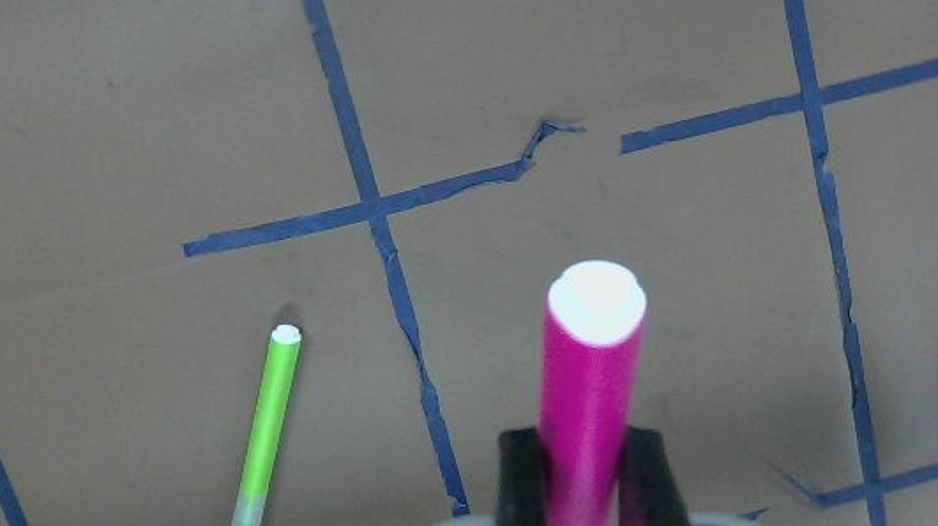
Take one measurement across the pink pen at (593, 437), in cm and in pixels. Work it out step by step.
Actual size ≈ 1.4 cm
Endpoints: (541, 433), (622, 440)
Size in the image = √((622 − 541)² + (440 − 433)²) = 81 px
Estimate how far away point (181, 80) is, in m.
0.411
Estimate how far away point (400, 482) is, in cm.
46.3
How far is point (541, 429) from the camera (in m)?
0.147
